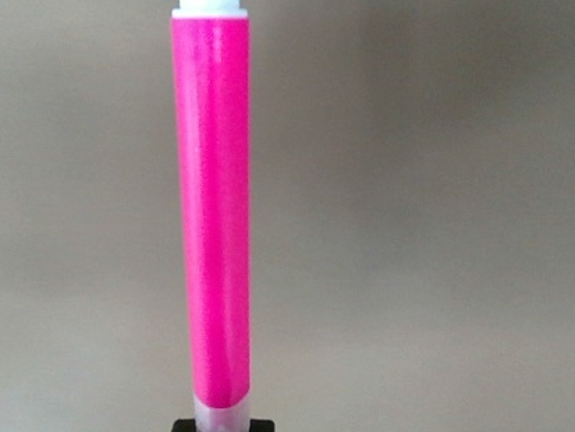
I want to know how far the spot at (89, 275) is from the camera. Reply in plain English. Looks like 11.4 inches.
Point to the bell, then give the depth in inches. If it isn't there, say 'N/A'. N/A
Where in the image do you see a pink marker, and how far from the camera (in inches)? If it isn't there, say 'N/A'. (213, 215), 4.7 inches
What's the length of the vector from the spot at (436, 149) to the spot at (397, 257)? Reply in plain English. I get 2.3 inches.
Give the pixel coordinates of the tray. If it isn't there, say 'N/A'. N/A
